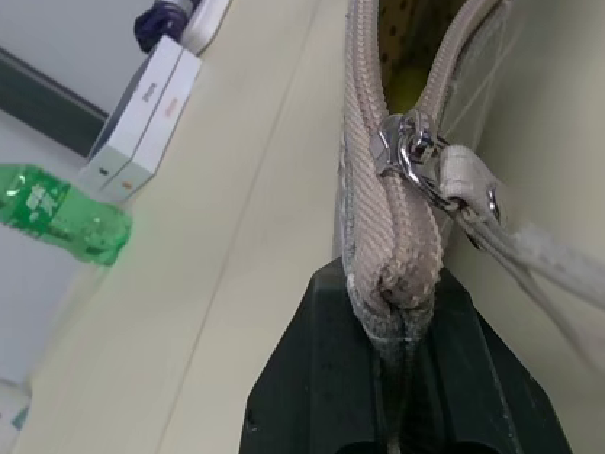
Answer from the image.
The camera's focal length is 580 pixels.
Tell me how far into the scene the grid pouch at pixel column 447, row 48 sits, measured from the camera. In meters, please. approximately 0.097 meters
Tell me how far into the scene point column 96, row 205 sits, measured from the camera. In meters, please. approximately 0.521 meters
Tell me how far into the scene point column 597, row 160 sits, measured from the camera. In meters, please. approximately 0.144 meters
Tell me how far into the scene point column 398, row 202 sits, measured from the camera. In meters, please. approximately 0.071 meters
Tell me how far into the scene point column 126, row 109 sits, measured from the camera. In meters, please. approximately 0.573 meters
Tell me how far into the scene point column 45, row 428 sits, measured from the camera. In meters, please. approximately 0.444 meters
